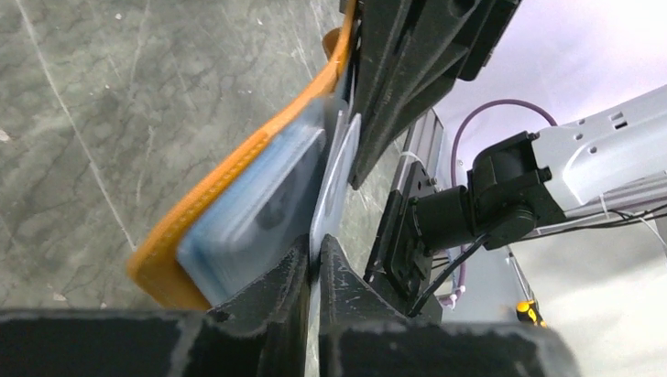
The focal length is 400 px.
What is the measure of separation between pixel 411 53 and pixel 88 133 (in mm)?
151

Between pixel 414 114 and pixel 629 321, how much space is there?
121.3 cm

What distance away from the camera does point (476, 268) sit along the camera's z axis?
0.596m

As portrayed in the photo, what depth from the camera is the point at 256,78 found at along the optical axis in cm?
30.5

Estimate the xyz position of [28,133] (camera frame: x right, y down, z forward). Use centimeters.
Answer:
(-12.8, -2.3, 16.5)

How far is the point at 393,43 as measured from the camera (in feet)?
0.480

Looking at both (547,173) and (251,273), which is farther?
(547,173)

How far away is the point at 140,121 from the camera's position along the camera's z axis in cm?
21.1

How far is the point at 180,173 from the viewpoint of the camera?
0.220 meters

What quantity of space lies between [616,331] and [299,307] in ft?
4.325

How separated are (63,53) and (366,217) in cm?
26.2

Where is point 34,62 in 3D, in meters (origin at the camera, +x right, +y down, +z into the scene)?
(-0.134, -0.056, 0.176)

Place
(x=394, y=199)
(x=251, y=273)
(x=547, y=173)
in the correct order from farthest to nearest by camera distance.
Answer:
(x=394, y=199) > (x=547, y=173) > (x=251, y=273)

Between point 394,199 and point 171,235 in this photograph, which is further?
point 394,199

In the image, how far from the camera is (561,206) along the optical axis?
1.129 feet

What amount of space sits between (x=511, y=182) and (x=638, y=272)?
0.866m

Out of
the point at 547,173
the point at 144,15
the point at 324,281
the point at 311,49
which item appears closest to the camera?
the point at 324,281

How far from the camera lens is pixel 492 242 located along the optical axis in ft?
1.271

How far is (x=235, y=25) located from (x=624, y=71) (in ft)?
1.765

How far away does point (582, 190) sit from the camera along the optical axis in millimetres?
333

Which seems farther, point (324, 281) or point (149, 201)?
point (149, 201)

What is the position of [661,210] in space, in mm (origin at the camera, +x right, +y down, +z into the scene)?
(521, 36, 622)

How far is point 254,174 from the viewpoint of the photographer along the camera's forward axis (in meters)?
0.122
